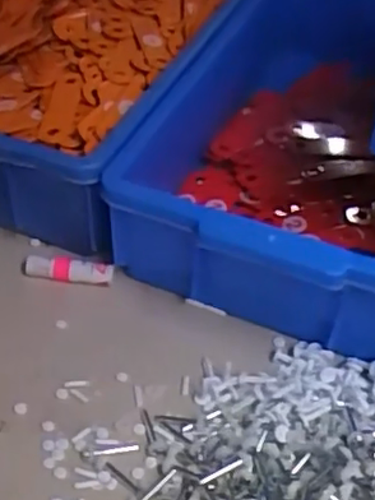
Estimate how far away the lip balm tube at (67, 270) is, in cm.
53.6
